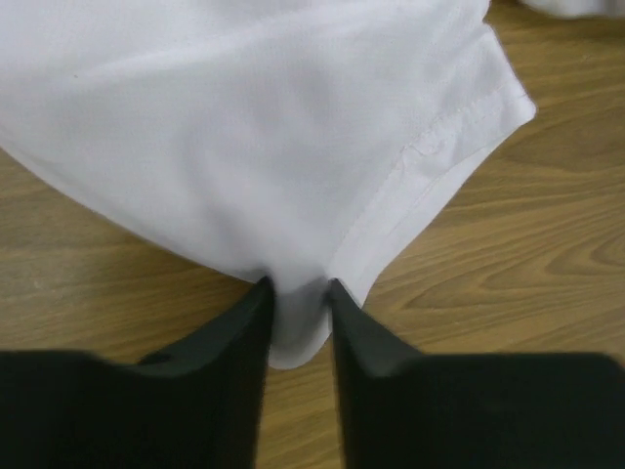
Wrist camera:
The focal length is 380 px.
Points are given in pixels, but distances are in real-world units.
### how far between the spot at pixel [176, 323] and the spot at pixel [317, 71]
10.5 cm

### how far between the spot at pixel [446, 23] and the spot at pixel [590, 266]
16.9 cm

### how far between the spot at pixel [301, 92] and the spot at pixel [3, 201]
9.9 cm

